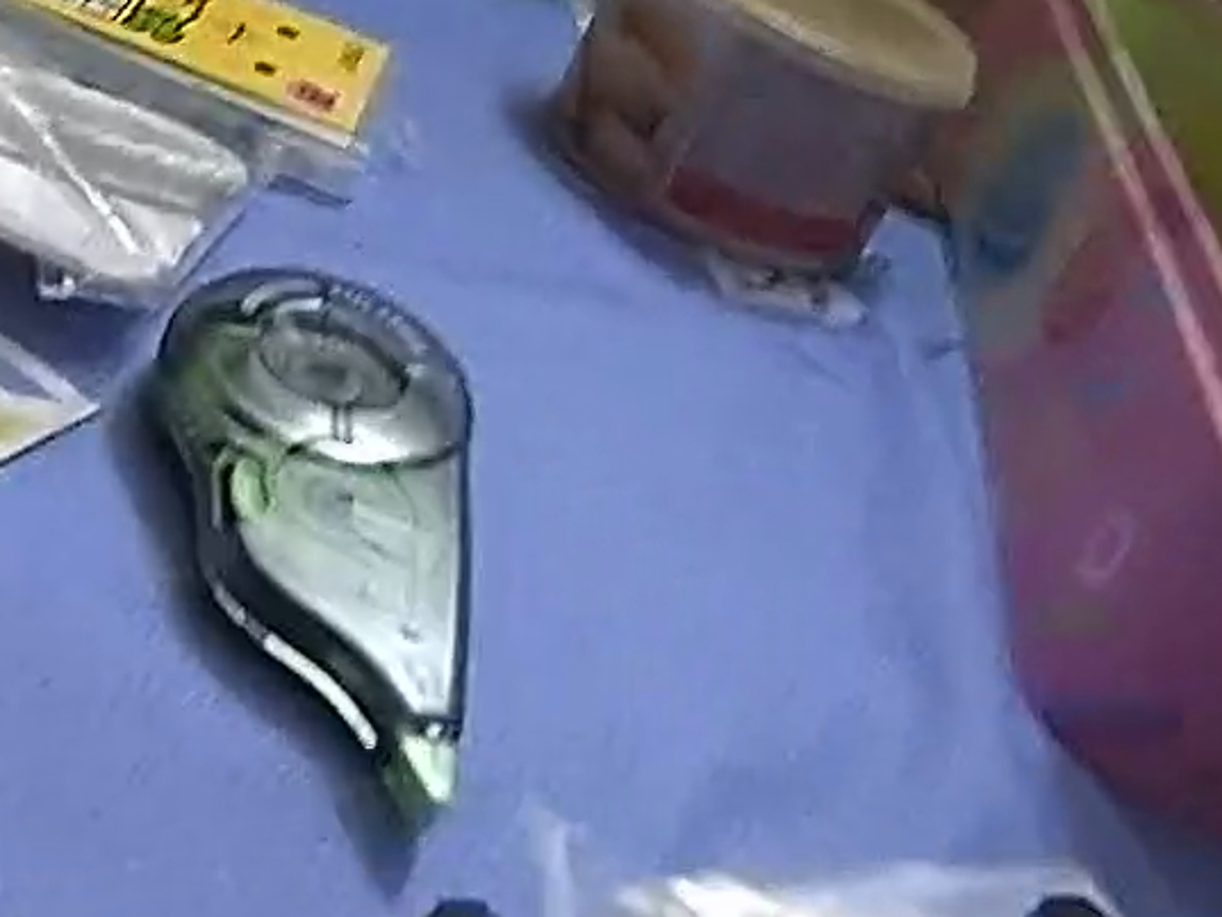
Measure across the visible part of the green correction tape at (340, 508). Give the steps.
Actual size ≈ 3.8 cm
Edges: (190, 549), (470, 553)
Size in the image = √((470 − 190)² + (553 − 549)²) = 280 px
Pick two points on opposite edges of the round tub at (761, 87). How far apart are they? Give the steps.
Actual size ≈ 7.7 cm
Edges: (589, 18), (916, 168)
Size in the image = √((916 − 589)² + (168 − 18)²) = 360 px
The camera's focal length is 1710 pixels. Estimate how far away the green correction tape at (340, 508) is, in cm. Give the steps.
Depth = focal length × actual size ÷ size in the image = 1710 × 3.8 ÷ 280 = 23.2 cm
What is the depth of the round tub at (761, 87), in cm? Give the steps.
Depth = focal length × actual size ÷ size in the image = 1710 × 7.7 ÷ 360 = 36.6 cm
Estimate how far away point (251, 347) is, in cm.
23.4
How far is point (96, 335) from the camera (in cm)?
23.4
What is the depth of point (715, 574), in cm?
26.7
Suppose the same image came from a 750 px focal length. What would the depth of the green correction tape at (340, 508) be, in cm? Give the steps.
Depth = focal length × actual size ÷ size in the image = 750 × 3.8 ÷ 280 = 10.2 cm
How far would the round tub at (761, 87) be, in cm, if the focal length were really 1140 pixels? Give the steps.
Depth = focal length × actual size ÷ size in the image = 1140 × 7.7 ÷ 360 = 24.4 cm
